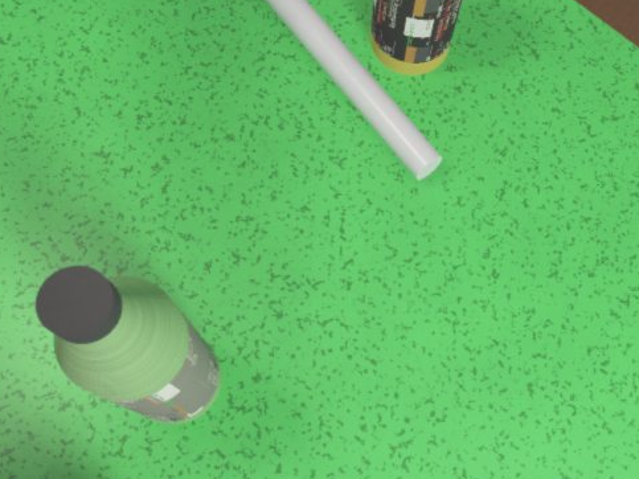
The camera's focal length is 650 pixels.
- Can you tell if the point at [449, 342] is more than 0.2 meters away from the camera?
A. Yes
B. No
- A. Yes
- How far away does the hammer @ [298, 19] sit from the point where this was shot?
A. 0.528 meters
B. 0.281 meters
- A. 0.528 meters
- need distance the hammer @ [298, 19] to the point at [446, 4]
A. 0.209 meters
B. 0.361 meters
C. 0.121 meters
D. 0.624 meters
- C. 0.121 meters
